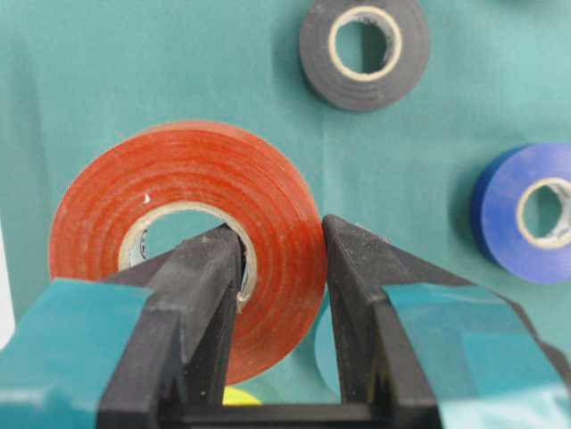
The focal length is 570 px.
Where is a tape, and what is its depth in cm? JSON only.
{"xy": [351, 89], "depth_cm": 29.1}
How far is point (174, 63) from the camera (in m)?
0.303
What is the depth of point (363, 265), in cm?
10.6
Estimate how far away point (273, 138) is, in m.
0.309
